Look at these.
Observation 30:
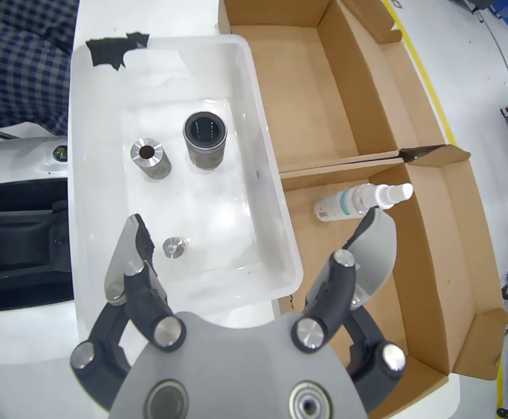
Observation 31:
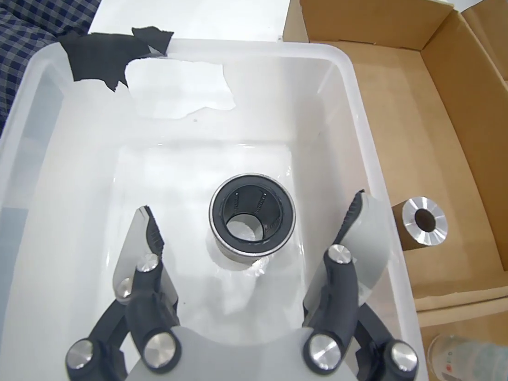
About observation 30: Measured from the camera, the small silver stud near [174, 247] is 22cm away.
